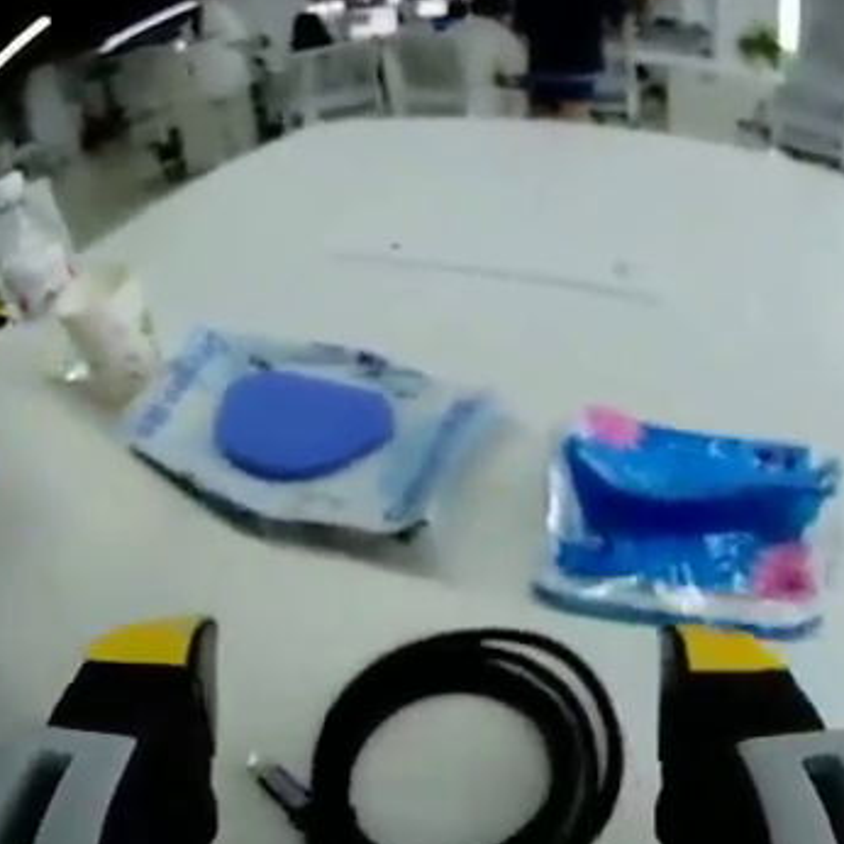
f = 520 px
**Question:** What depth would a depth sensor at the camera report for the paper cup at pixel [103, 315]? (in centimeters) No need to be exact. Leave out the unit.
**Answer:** 28

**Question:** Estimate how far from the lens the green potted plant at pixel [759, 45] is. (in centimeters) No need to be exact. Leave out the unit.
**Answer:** 213

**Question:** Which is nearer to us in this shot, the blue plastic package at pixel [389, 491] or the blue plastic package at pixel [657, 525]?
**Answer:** blue plastic package at pixel [657, 525]

